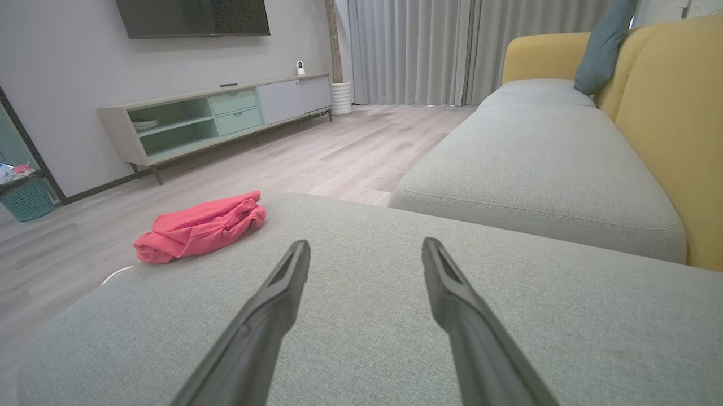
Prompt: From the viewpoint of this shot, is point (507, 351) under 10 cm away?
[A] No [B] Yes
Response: B

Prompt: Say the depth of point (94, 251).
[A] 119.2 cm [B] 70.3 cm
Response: A

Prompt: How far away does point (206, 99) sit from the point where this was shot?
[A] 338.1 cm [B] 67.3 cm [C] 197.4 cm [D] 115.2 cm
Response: C

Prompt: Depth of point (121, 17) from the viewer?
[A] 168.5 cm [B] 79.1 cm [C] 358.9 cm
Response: A

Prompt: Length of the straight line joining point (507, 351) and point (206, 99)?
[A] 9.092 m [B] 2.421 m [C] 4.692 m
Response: B

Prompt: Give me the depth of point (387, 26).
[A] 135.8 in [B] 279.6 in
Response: A

